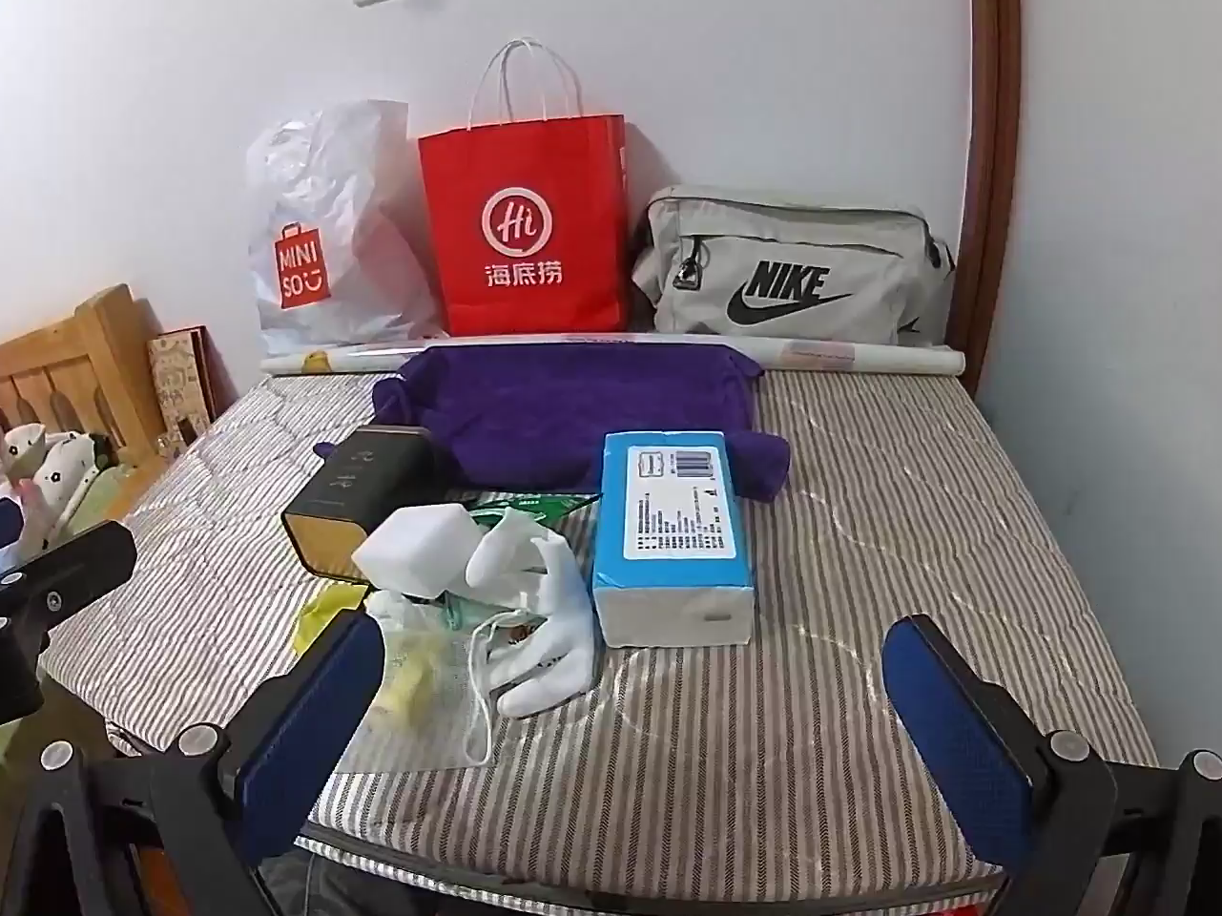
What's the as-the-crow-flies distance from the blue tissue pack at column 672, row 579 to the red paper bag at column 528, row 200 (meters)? 0.49 meters
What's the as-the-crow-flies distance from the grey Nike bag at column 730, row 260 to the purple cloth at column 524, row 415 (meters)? 0.29 meters
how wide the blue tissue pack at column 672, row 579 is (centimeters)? 9 centimeters
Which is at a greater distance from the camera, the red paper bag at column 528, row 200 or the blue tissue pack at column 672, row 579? the red paper bag
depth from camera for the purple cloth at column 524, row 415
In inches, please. 23 inches
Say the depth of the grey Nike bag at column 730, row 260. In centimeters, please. 63 centimeters
